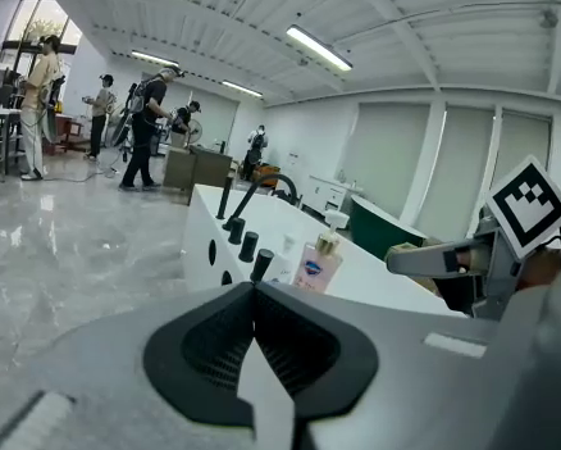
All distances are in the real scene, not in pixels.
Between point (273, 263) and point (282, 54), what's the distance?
3.6m
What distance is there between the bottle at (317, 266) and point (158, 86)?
2.5m
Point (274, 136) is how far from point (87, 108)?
5.8m
